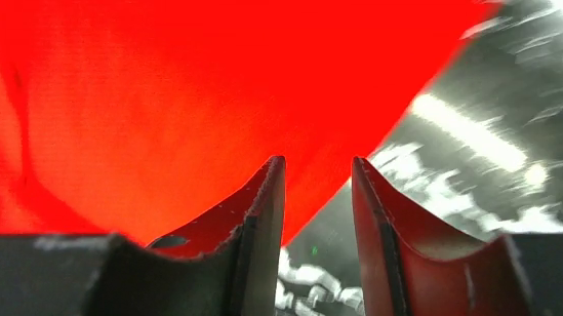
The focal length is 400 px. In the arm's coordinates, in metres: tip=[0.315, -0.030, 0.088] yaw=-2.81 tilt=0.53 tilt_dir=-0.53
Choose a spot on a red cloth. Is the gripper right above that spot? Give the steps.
Red cloth: pixel (202, 21)
Spot straight below the gripper: (370, 88)
Error right in the picture ≈ -0.097 m
Error up in the picture ≈ 0.030 m
Picture right, in the arm's axes = (cos(yaw), sin(yaw)) = (cos(-2.81), sin(-2.81)) = (-0.946, -0.326)
Picture up, in the arm's axes = (-sin(yaw), cos(yaw)) = (0.326, -0.946)
Move = error right · picture right + error up · picture up = -0.097 · (-0.946, -0.326) + 0.030 · (0.326, -0.946) = (0.102, 0.003) m
Goal = tip + move = (0.315, -0.030) + (0.102, 0.003) = (0.417, -0.027) m
Distance to move = √(0.102² + 0.003²) = 0.102 m
Lined up (within 0.02 m)? 0.102 ≥ 0.02, so no
